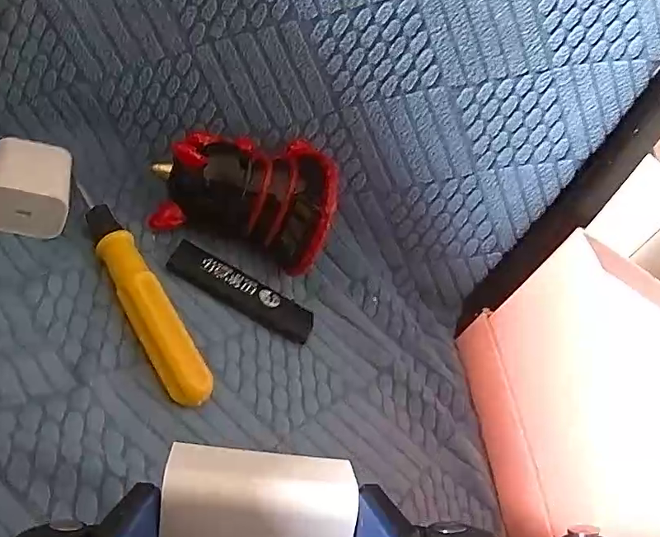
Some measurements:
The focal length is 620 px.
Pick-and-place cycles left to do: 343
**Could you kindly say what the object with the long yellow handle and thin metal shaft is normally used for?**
Turning screws

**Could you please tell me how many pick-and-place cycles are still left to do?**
There are 343 pick-and-place cycles left to do.

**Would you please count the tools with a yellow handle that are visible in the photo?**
Just one

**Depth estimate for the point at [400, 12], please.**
Its depth is about 32.4 centimetres.

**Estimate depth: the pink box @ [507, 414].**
It's about 37.6 centimetres away.

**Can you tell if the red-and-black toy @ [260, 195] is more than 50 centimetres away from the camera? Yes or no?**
no

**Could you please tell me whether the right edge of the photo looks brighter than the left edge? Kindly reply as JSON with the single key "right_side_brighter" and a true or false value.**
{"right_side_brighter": true}

